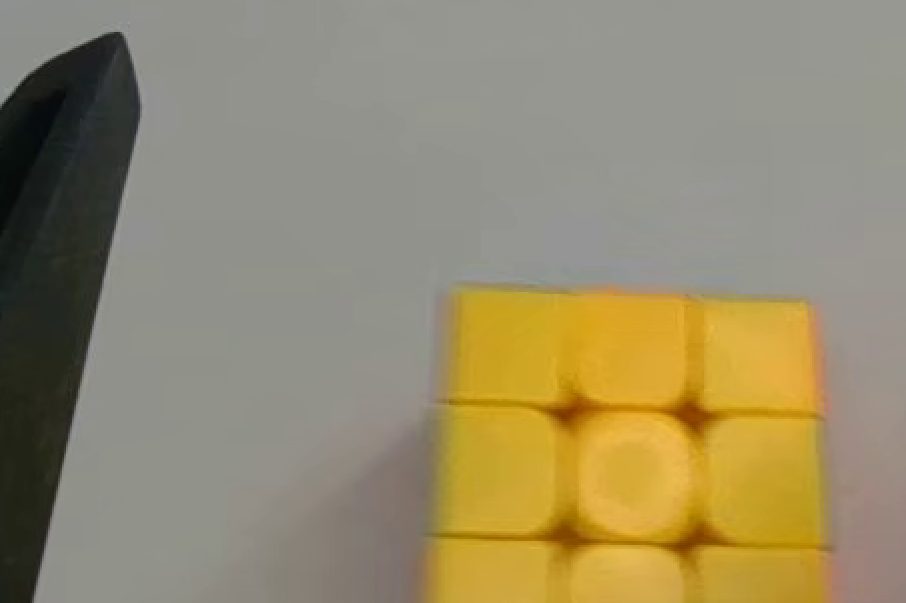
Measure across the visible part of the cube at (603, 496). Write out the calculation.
Actual span ≈ 5.4 cm
Edge pixels: (435, 492), (824, 502)
Span in pixels = sqrt((824 - 435)^2 + (502 - 492)^2) = 389 px
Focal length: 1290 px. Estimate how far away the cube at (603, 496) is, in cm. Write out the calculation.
Depth = focal length * actual span / span in pixels = 1290 * 5.4 / 389 = 17.9 cm
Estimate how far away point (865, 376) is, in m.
0.248
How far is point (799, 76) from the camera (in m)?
0.278
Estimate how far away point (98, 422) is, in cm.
24.6
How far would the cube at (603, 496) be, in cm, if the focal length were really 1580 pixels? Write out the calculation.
Depth = focal length * actual span / span in pixels = 1580 * 5.4 / 389 = 21.9 cm
